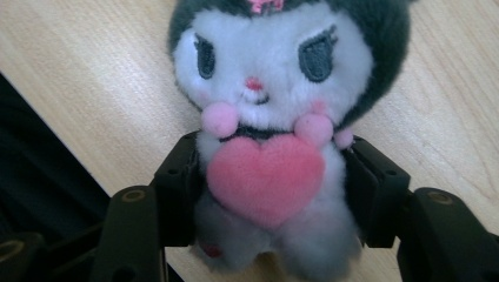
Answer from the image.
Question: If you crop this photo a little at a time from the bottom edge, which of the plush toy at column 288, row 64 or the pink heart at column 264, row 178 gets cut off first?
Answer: The pink heart.

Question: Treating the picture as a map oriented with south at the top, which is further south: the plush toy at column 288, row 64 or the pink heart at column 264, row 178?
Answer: The plush toy.

